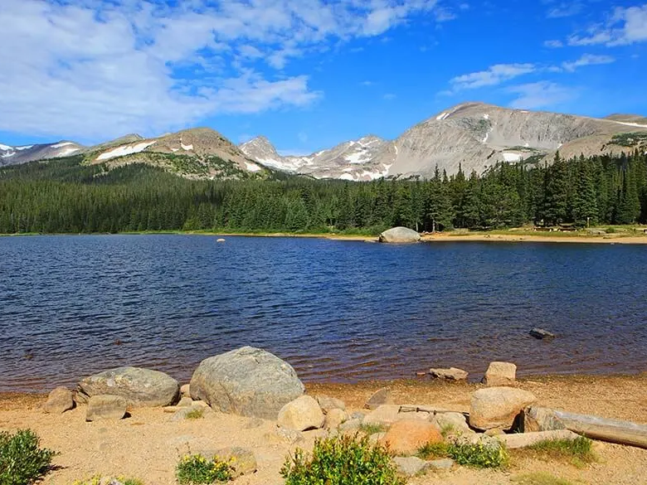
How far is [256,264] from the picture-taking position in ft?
243

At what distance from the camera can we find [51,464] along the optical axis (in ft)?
41.1

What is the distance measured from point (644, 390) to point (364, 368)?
1216cm

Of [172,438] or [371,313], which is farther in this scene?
[371,313]

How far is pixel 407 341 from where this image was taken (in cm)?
2879

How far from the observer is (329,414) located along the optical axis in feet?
55.2

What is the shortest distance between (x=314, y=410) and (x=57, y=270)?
208 ft

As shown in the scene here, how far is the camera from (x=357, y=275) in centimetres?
5976

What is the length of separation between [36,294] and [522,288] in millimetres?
47132

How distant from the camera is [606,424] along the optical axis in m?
13.0

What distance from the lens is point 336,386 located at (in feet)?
72.1

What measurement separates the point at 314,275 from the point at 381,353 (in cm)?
3384

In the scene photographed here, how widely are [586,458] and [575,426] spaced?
1293 millimetres

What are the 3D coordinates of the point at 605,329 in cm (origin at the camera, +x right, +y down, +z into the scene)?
(1779, 550, 3008)

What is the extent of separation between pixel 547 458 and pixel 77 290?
160 ft

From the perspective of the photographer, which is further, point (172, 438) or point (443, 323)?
point (443, 323)

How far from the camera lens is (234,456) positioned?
1190cm

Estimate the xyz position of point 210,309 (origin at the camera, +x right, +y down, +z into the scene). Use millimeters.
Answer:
(-9303, 5545, 39757)

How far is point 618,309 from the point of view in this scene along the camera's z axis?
117ft

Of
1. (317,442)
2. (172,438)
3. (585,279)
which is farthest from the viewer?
(585,279)

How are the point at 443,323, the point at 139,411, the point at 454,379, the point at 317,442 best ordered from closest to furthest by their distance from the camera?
the point at 317,442 → the point at 139,411 → the point at 454,379 → the point at 443,323

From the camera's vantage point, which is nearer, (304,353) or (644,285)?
(304,353)

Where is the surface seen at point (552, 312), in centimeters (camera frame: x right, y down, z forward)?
(1703, 525, 3551)
